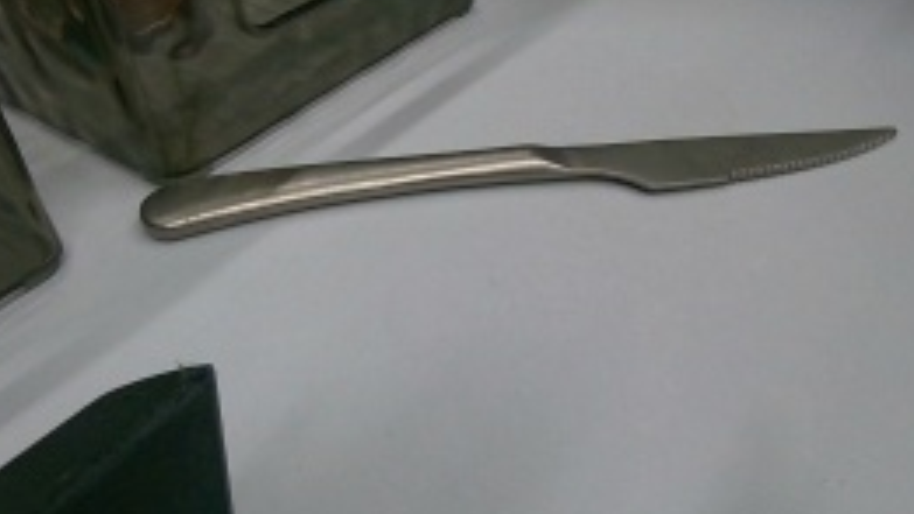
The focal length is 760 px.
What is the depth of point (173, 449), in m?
0.075
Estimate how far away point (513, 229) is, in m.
0.209
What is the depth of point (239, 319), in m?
0.180
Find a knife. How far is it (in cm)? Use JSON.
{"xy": [488, 169], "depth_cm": 21.8}
